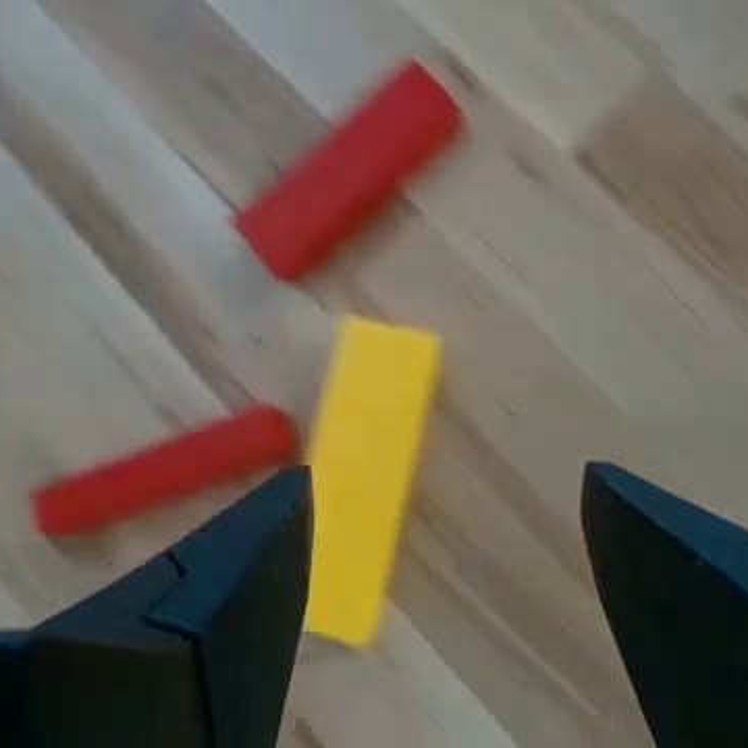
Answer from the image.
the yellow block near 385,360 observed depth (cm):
20
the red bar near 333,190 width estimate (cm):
3
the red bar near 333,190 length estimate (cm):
8
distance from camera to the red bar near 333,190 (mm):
206
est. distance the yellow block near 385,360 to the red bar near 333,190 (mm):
56
